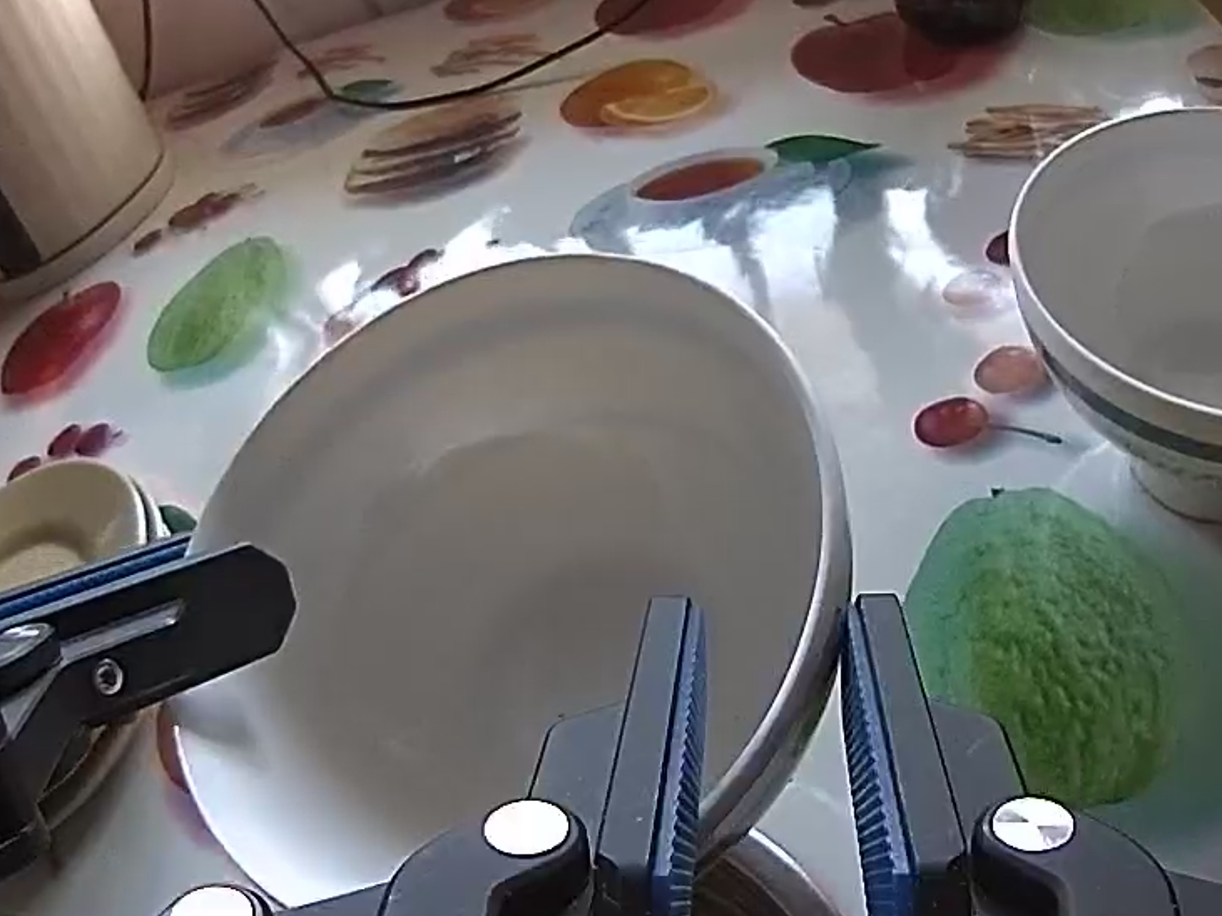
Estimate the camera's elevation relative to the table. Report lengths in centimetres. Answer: The camera is at 21.9 centimeters.
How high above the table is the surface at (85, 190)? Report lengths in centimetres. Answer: It's 3.8 centimeters up.
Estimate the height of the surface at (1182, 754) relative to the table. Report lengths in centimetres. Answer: Its height is 0.0 centimeters.
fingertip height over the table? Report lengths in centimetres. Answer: The drop is 10.6 centimeters.
